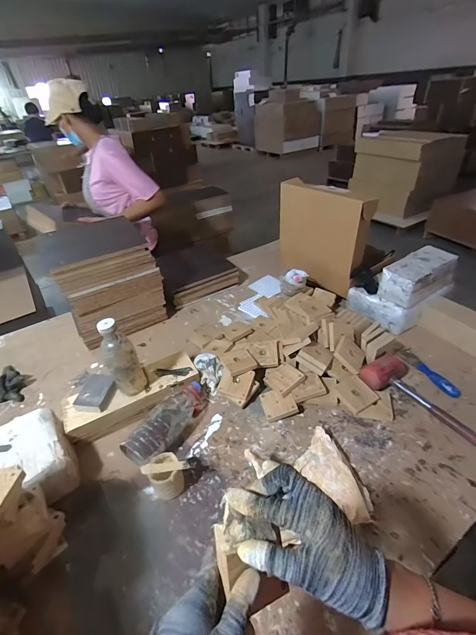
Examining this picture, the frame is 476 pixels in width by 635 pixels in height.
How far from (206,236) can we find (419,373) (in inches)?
67.76

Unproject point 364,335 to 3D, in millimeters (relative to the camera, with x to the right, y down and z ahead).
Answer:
(368, 53, 924)

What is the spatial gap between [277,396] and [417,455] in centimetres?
33.2

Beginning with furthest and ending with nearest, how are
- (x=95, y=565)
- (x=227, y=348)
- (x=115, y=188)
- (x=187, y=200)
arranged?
(x=187, y=200) > (x=115, y=188) > (x=227, y=348) > (x=95, y=565)

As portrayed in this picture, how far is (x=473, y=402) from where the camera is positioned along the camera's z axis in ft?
2.600

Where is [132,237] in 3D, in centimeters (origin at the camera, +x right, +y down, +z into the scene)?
(-39.2, -29.9, 118.1)

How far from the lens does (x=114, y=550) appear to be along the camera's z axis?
0.595 metres

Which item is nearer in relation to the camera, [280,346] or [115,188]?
[280,346]

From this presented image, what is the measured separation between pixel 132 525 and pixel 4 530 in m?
0.234

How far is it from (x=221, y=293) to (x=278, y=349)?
45.0 centimetres

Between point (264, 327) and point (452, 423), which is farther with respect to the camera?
point (264, 327)

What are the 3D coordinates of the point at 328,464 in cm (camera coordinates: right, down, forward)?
(18.9, 30.5, 65.9)

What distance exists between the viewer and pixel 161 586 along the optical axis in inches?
21.16

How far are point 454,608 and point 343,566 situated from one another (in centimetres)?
10.9

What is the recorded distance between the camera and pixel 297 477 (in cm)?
32.3

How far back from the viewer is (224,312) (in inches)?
47.21

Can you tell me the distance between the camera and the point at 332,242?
1070 millimetres

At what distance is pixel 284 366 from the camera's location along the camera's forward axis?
34.85 inches

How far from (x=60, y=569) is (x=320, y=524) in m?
0.562

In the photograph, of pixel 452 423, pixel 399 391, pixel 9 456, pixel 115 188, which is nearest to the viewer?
pixel 9 456

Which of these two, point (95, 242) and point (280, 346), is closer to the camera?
point (280, 346)

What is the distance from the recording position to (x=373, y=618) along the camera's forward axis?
0.268m

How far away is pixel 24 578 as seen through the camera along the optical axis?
0.556m
